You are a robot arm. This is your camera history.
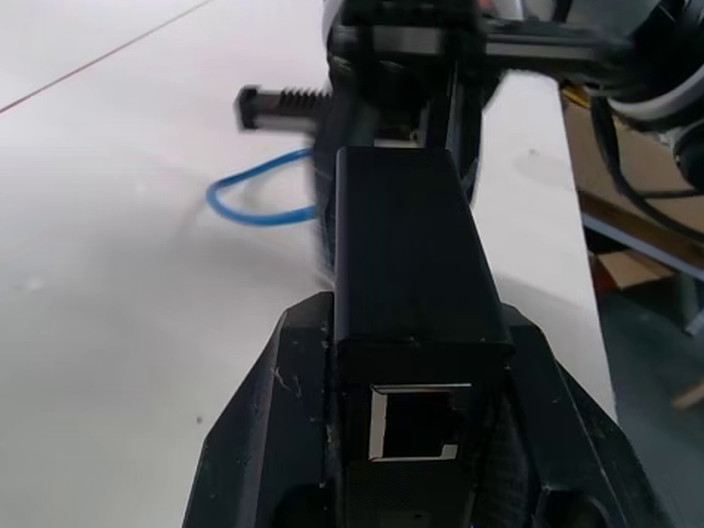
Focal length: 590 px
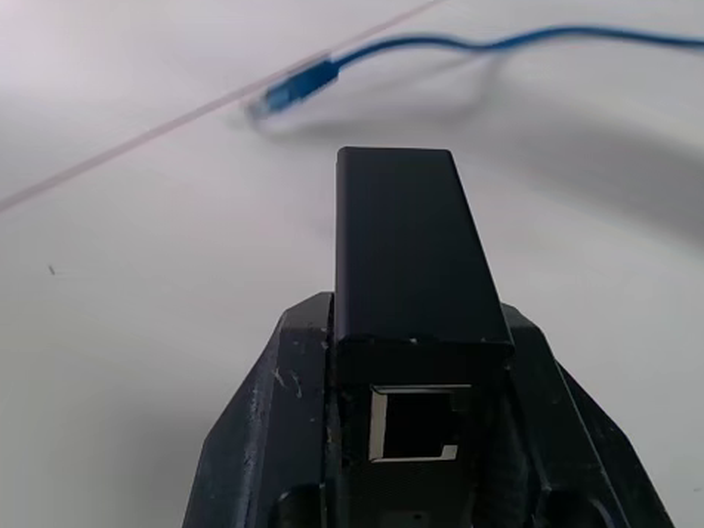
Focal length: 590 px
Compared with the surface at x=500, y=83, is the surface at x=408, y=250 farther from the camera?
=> no
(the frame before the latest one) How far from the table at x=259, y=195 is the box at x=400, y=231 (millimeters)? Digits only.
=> 259
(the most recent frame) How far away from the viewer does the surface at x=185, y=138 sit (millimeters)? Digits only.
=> 216
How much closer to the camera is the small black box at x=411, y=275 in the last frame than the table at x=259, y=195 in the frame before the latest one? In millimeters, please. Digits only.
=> 259
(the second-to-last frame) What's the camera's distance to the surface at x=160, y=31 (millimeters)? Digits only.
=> 453
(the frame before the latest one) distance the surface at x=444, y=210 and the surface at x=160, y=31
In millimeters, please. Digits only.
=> 439
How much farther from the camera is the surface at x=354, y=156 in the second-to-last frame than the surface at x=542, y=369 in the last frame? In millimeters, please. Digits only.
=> 29
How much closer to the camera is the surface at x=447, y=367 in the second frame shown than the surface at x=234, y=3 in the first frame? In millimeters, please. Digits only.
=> 489
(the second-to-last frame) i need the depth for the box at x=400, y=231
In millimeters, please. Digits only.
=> 81
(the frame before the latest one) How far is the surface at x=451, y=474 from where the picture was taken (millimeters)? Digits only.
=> 74
